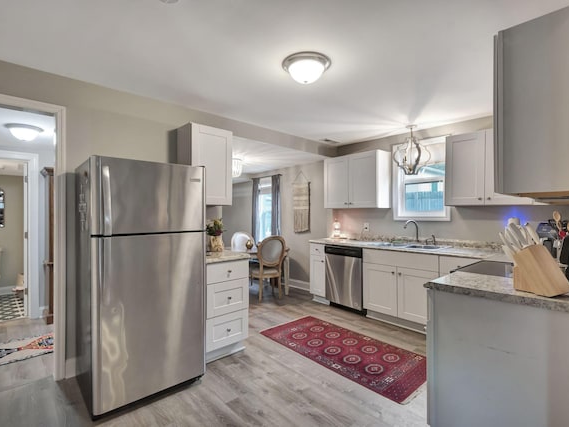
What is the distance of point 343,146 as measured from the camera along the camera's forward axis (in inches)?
197

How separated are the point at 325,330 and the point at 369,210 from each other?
1974mm

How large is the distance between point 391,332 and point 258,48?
3.11m

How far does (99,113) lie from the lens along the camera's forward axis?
2590 millimetres

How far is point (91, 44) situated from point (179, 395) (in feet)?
8.29

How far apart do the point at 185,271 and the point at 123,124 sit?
4.90 feet

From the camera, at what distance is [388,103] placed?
3104mm

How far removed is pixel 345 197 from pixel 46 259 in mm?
4141

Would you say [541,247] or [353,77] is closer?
[541,247]

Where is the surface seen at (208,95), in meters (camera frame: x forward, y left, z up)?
(2.85, 0.72, 1.11)

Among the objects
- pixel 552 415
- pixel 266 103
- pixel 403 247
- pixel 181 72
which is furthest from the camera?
pixel 403 247

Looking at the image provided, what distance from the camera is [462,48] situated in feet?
6.86

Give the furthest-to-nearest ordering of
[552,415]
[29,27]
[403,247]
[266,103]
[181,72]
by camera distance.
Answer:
[403,247]
[266,103]
[181,72]
[29,27]
[552,415]

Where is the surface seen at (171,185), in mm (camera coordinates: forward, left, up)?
(2216, 830, 206)

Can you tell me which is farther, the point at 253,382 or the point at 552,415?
the point at 253,382

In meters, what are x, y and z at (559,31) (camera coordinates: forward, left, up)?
(1.18, -1.05, 0.70)

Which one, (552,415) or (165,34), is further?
(165,34)

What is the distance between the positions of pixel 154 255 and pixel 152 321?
46 cm

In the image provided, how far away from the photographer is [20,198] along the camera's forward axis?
5263 mm

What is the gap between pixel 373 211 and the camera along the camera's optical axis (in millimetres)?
4549

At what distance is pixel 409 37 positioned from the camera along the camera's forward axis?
1952 mm

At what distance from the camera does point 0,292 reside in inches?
201

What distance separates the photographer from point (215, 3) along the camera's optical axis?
1613mm
